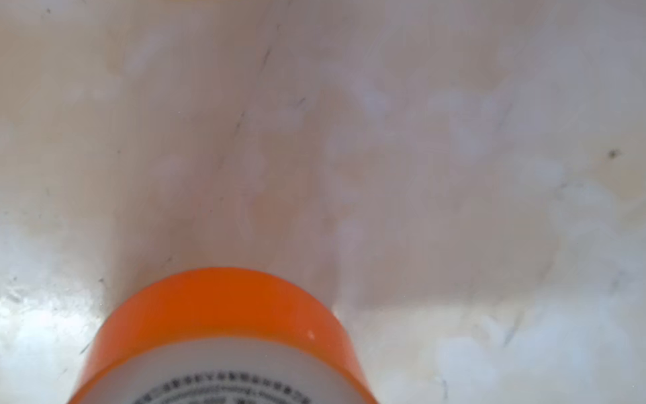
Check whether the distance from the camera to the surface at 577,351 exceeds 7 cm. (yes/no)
Yes.
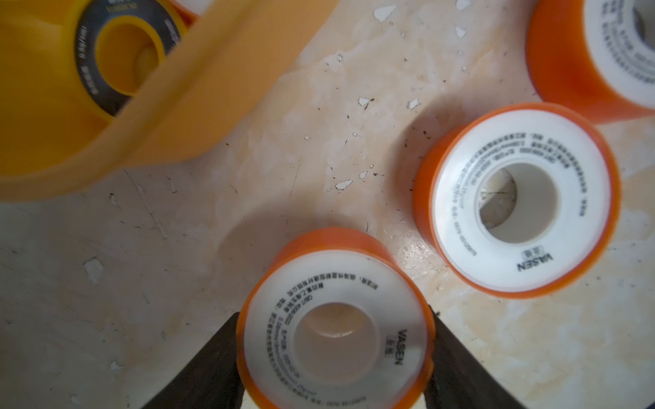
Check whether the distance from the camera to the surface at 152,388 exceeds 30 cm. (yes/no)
No.
